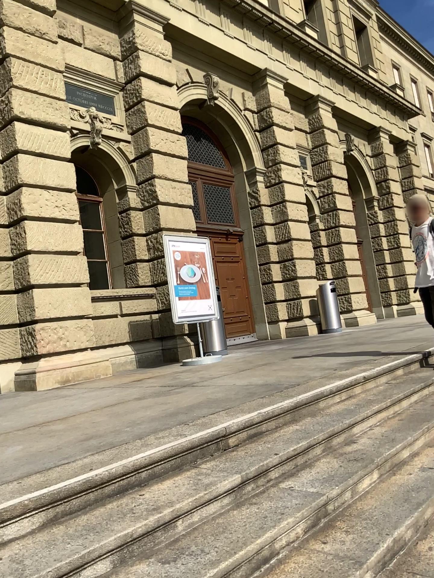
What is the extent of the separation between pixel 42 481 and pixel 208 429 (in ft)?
3.43

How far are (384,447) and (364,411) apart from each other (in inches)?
21.7

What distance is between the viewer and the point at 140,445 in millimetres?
2504

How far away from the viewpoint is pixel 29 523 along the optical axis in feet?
6.21

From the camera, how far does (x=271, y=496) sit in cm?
234

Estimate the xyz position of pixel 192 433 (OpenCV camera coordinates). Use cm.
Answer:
(-13, 85, 271)

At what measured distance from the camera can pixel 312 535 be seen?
2.16 meters

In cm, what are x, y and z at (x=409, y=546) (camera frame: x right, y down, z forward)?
(86, 118, 215)

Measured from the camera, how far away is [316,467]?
2.67 metres

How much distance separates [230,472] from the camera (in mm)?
2428

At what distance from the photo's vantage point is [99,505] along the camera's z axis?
6.83ft

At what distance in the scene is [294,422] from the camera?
3.21 metres

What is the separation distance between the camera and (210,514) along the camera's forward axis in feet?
7.08

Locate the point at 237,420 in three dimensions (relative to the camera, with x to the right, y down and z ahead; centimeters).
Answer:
(14, 88, 310)
